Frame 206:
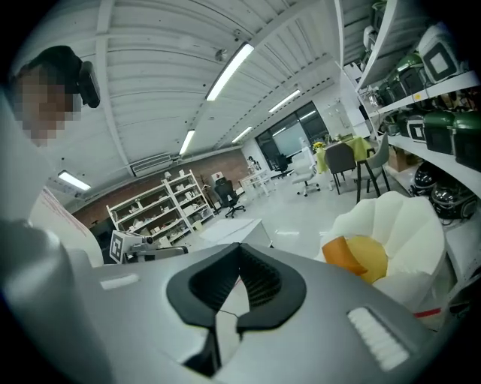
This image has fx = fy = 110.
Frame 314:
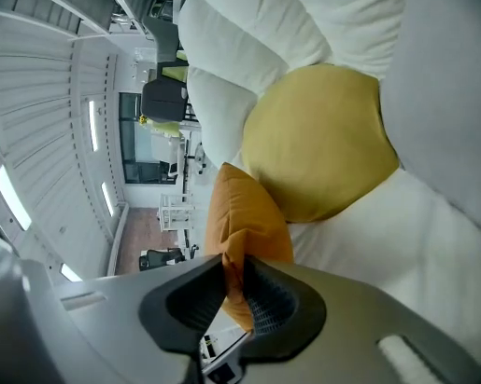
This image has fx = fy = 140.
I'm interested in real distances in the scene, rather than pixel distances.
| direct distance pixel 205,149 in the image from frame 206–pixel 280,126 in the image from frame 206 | 12ft |
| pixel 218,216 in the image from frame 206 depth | 13ft |
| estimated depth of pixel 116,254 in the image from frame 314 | 11ft |
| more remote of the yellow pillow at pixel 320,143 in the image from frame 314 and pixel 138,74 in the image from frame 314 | pixel 138,74 in the image from frame 314 |
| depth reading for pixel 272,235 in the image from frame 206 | 5ft |
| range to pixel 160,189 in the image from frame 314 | 17ft |
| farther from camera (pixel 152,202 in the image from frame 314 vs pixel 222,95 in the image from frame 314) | pixel 152,202 in the image from frame 314 |
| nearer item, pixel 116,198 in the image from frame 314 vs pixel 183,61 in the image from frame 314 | pixel 183,61 in the image from frame 314 |
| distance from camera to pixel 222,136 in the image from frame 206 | 15ft |
